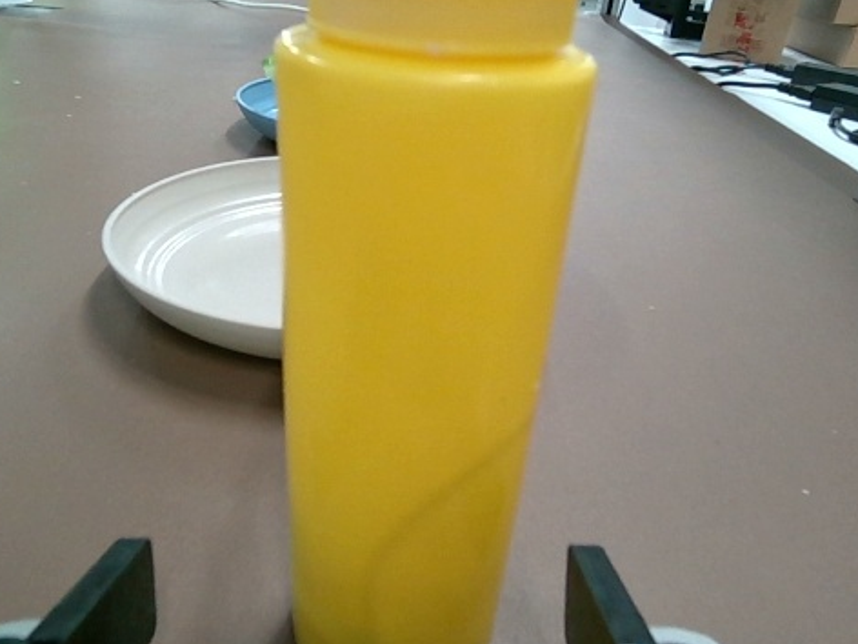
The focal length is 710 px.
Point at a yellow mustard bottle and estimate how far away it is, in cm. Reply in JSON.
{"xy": [435, 86], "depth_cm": 8.4}
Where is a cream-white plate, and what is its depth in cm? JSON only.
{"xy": [193, 244], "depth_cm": 33.2}
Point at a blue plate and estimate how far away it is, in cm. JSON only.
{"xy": [257, 95], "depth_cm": 53.0}
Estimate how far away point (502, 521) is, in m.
0.135
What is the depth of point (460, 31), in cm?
8.3
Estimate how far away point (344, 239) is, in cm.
9.7
